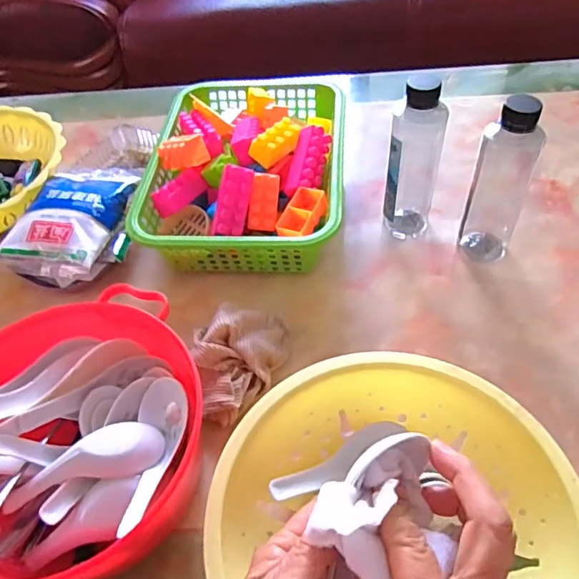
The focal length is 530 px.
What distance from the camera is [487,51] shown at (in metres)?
1.188

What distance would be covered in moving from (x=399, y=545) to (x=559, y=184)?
0.541 metres

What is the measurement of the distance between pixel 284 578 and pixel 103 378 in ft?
0.848

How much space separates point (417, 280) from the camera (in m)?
0.565

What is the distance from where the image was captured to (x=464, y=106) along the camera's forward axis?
2.469 ft

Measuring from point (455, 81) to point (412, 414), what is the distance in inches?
22.59

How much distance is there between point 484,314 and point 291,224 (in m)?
0.217

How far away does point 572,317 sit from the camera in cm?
51.8

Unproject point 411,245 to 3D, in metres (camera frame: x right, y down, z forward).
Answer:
(0.138, -0.050, 0.598)

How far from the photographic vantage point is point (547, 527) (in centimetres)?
36.7

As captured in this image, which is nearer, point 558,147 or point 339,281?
point 339,281

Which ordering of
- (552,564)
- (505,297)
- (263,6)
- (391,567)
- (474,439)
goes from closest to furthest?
(391,567) → (552,564) → (474,439) → (505,297) → (263,6)

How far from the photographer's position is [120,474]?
0.391 meters

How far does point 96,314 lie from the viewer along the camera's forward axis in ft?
1.491

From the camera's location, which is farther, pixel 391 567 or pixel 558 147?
pixel 558 147

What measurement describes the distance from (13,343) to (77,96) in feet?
1.906

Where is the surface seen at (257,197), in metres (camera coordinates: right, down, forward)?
(-0.033, -0.096, 0.551)

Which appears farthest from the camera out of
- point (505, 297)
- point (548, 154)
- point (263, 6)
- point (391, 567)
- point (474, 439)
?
point (263, 6)

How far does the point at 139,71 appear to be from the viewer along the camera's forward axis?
1.289 meters

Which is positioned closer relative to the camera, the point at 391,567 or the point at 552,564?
the point at 391,567

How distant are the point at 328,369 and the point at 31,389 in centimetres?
24.3

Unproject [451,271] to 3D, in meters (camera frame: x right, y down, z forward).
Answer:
(0.175, -0.019, 0.569)

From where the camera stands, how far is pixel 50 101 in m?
0.859
